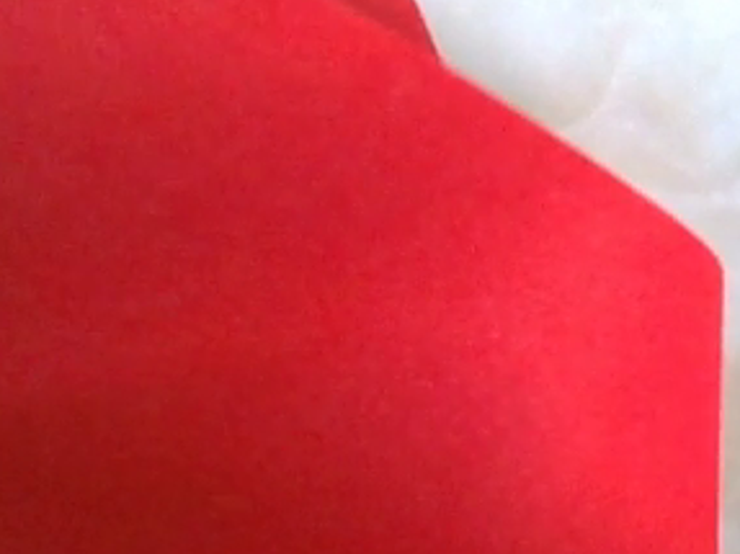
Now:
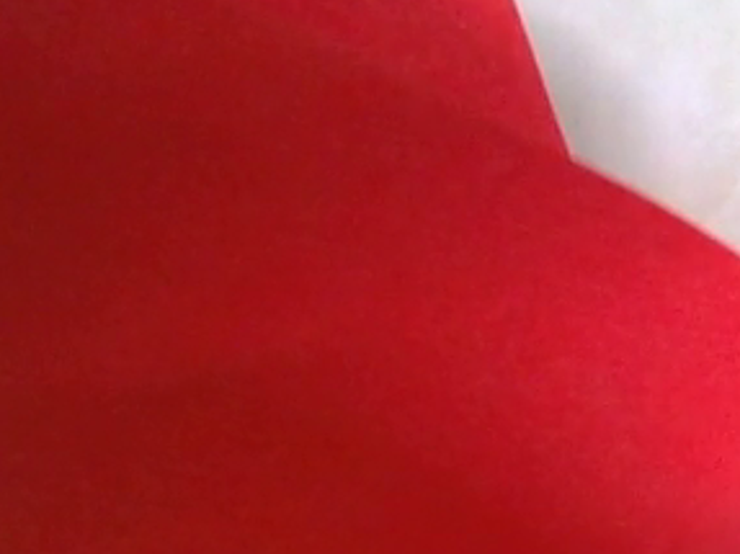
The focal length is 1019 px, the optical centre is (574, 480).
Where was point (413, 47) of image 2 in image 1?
out of view
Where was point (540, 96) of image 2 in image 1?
out of view
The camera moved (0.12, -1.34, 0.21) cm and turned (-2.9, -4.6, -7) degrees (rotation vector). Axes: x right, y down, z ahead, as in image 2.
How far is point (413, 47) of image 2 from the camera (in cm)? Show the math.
In image 1: out of view, so can't triangulate
Depth ≈ 6.3 cm
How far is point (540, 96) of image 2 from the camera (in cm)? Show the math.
In image 1: out of view, so can't triangulate
Depth ≈ 6.9 cm
